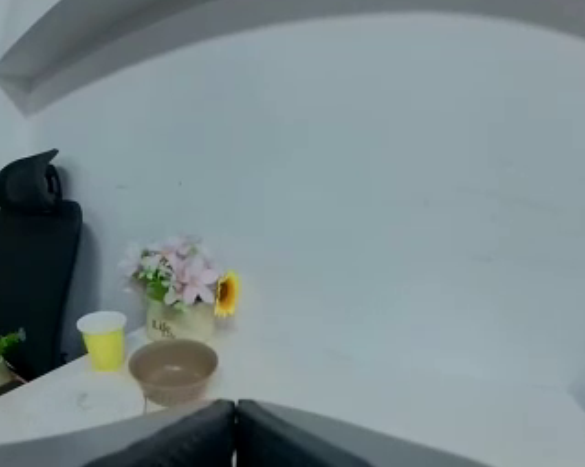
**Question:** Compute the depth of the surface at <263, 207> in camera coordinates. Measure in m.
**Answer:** ~0.472 m

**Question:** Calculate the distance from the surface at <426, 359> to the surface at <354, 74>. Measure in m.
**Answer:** ~0.463 m

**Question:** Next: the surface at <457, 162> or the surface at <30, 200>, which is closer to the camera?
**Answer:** the surface at <457, 162>

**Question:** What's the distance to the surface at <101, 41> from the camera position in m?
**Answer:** ~0.546 m

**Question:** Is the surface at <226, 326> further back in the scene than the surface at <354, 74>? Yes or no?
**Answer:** yes

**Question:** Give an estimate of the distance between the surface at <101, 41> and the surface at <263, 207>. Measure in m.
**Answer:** ~0.637 m

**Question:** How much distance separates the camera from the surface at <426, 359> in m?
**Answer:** ~0.416 m

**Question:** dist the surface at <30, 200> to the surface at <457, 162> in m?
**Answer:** ~0.925 m

